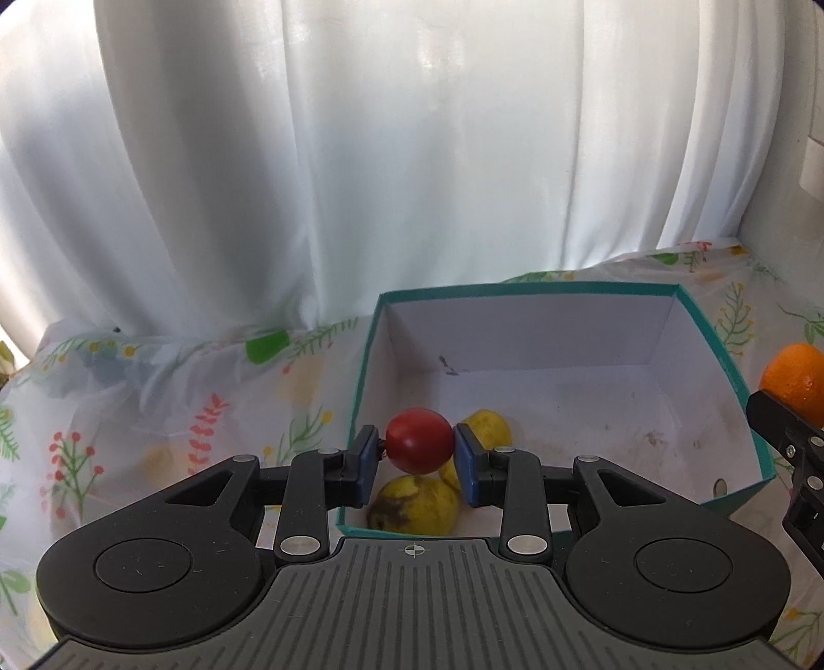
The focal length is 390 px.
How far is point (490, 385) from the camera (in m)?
0.38
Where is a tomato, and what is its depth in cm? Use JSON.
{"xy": [418, 442], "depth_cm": 13.6}
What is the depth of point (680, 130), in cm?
35.2
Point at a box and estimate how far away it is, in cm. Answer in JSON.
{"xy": [622, 373], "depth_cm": 36.7}
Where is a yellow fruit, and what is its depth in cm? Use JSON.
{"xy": [416, 505], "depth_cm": 24.6}
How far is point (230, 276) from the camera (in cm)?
38.9
